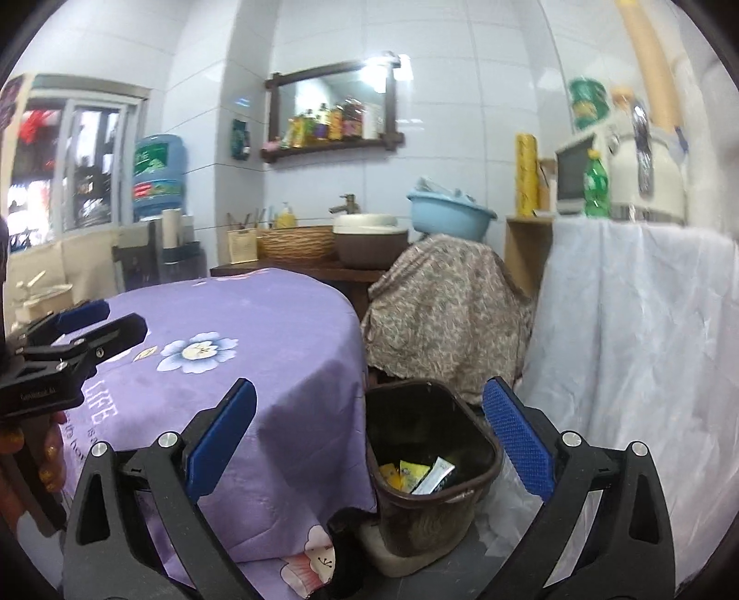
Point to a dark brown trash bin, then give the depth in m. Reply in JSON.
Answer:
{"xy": [481, 466], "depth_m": 0.411}

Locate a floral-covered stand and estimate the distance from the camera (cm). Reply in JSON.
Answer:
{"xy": [444, 300], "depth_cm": 90.6}

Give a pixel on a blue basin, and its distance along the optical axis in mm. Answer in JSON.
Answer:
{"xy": [451, 215], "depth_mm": 908}

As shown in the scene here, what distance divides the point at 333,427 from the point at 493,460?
0.26 m

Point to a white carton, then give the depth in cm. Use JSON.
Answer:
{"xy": [437, 476], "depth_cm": 46.8}

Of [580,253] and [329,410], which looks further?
[580,253]

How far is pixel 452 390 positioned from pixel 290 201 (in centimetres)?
128.5

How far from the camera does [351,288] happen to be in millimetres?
1010

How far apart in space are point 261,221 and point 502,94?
4.794ft

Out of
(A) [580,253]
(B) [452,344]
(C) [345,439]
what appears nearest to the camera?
(C) [345,439]

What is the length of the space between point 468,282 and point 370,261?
0.33 meters

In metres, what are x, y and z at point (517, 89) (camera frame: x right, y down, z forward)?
(0.743, -1.045, 0.989)

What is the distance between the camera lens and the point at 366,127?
1164 millimetres

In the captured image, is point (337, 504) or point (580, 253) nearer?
point (337, 504)

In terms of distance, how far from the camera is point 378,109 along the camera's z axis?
1.17 meters

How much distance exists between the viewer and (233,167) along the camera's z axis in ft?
3.84

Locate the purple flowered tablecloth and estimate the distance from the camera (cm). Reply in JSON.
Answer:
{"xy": [231, 360], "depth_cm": 35.0}

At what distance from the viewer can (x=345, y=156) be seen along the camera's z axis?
1306mm

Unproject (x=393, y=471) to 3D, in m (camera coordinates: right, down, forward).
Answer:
(0.058, 0.407, 0.576)

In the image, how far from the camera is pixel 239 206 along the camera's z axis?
49.88 inches

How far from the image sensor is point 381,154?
126.7 centimetres

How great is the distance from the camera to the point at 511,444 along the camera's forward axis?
0.264 feet
